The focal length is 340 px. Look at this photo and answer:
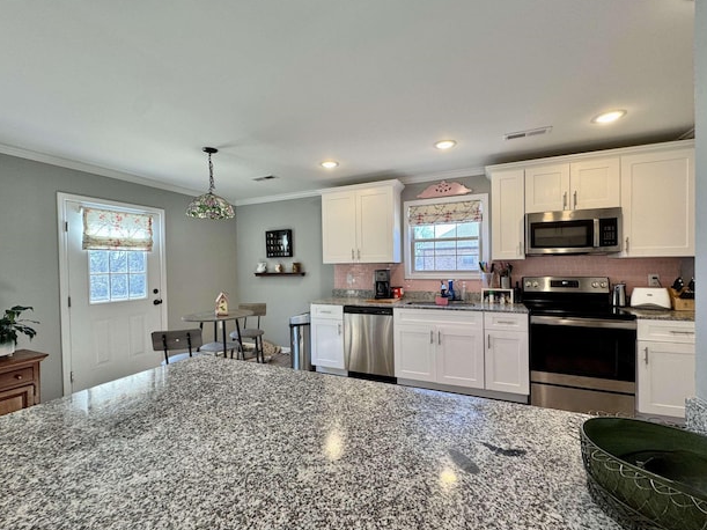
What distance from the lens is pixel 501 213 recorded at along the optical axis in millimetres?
3227

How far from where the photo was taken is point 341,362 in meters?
3.72

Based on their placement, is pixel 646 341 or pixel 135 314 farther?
pixel 135 314

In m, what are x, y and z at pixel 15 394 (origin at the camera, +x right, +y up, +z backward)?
(-2.39, -0.91, -2.42)

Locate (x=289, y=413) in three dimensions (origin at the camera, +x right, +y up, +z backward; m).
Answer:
(-0.19, -0.44, -1.00)

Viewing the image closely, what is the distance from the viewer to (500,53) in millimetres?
1655

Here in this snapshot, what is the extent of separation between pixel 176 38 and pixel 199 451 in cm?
169

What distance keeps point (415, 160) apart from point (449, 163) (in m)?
0.39

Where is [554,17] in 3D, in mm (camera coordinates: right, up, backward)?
(847, 1036, -1421)

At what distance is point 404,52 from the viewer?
1655 millimetres

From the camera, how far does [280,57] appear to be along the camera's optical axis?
1684 millimetres

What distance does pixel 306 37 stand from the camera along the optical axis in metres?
1.55

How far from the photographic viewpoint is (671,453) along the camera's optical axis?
0.63 m

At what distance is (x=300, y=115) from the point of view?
2.30 m

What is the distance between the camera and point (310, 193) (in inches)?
183

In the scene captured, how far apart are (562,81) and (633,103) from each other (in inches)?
26.3

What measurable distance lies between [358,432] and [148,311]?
3.91 metres

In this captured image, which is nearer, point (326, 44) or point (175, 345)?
point (326, 44)

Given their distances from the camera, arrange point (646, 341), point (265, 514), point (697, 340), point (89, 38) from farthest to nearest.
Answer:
1. point (646, 341)
2. point (89, 38)
3. point (697, 340)
4. point (265, 514)

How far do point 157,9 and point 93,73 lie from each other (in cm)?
71

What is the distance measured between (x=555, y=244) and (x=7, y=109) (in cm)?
419

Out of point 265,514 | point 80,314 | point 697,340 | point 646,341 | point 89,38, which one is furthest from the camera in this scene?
point 80,314
